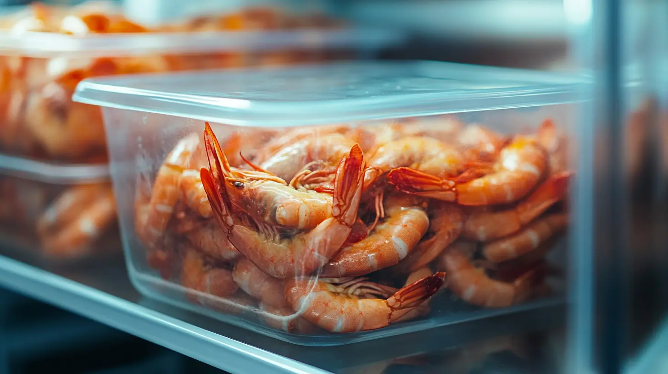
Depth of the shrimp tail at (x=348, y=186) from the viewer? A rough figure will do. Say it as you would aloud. four hundred sixty-two millimetres
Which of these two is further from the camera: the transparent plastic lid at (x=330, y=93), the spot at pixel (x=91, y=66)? the spot at pixel (x=91, y=66)
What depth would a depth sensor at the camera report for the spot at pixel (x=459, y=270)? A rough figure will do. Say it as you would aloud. five hundred four millimetres
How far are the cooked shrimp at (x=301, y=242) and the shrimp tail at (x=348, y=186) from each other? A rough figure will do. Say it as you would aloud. thirty-three millimetres
